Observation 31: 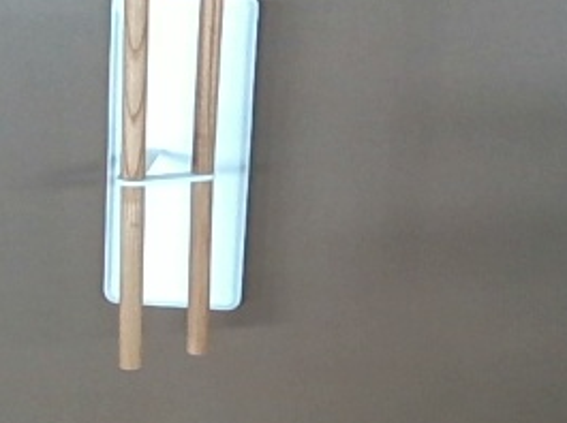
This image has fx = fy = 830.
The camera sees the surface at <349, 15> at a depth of 0.601m.
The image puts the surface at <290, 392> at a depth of 0.663m.
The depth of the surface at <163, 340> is 0.652m.
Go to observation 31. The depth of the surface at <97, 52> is 0.604m.
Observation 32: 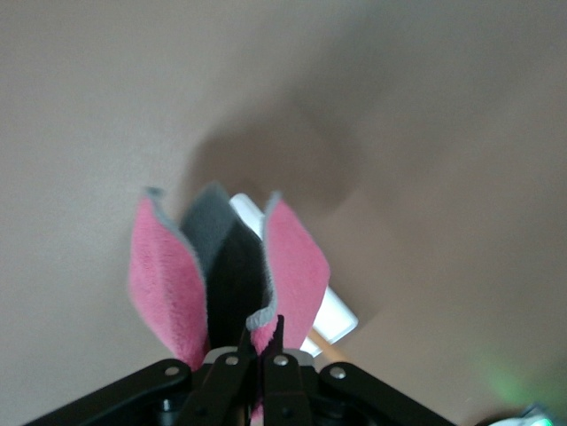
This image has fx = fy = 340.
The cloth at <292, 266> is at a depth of 0.197m.
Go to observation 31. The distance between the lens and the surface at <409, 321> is 0.652m.
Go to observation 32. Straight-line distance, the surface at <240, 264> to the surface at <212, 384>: 0.112m.
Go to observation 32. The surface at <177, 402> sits 0.107m from the camera.
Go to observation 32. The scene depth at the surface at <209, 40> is 0.326m.
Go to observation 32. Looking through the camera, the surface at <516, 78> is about 0.380m away.
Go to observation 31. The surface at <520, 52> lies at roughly 0.610m from the camera.
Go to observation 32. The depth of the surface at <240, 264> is 0.213m.
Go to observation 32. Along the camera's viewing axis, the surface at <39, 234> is 0.363m out.
